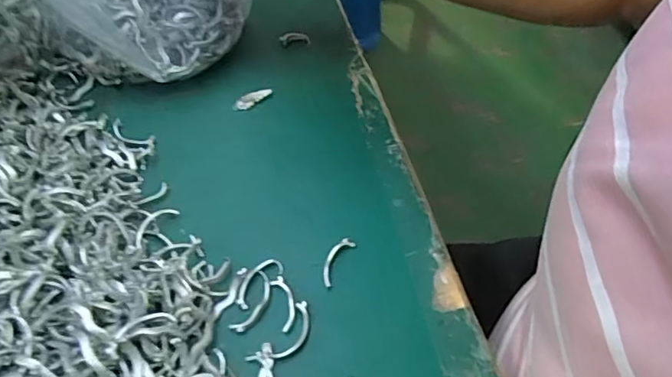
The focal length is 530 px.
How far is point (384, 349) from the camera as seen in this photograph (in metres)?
0.28

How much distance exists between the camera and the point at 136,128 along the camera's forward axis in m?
0.37

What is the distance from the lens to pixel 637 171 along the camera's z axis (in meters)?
0.18

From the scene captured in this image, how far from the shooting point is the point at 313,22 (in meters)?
0.43

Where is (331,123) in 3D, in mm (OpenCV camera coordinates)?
(-4, -46, 372)

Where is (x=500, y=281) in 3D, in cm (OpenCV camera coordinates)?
(13.5, 7.6, 43.3)

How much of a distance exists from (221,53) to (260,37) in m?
0.04

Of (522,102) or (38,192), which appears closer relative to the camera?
(38,192)

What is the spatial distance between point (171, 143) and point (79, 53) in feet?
0.37

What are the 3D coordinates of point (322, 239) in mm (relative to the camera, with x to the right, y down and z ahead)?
(-8, 31, 318)

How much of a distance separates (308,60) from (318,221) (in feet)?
0.48

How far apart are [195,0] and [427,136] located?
37.08 inches

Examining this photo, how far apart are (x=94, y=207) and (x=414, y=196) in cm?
19.7

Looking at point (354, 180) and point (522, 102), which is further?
point (522, 102)

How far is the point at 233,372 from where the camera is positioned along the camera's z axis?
27.5 cm

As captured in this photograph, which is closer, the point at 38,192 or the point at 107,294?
the point at 107,294

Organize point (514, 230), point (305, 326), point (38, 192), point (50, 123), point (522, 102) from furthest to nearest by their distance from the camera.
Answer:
point (522, 102) → point (514, 230) → point (50, 123) → point (38, 192) → point (305, 326)

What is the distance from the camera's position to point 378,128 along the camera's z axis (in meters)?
0.36

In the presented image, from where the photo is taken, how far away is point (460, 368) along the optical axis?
273mm

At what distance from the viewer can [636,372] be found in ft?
0.60

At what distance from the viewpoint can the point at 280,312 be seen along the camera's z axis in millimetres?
288

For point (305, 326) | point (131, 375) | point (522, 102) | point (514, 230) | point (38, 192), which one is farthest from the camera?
point (522, 102)

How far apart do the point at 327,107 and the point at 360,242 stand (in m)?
0.12
